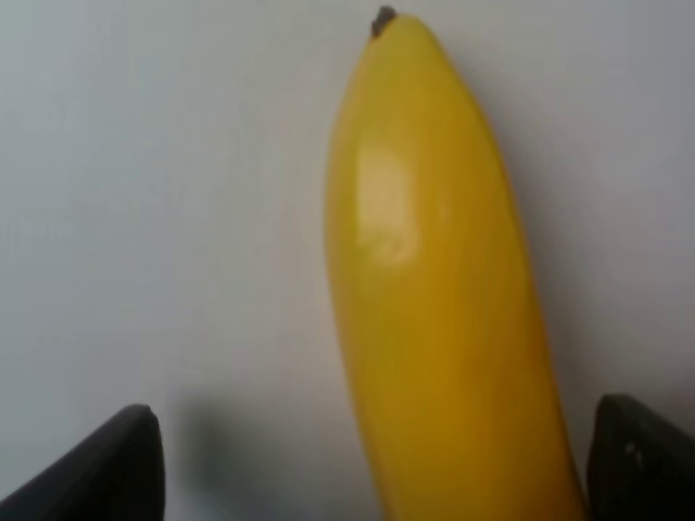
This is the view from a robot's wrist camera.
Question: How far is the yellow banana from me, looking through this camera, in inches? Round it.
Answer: 4

